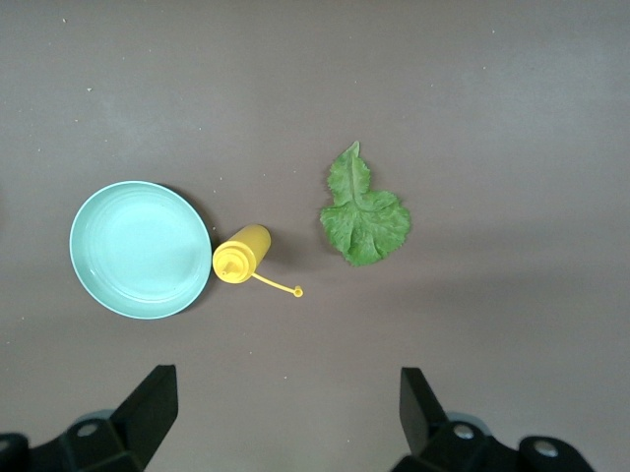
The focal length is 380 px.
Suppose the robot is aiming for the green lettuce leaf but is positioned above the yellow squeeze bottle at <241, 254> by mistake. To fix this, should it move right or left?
right
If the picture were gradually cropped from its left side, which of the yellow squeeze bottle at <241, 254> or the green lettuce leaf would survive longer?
the green lettuce leaf
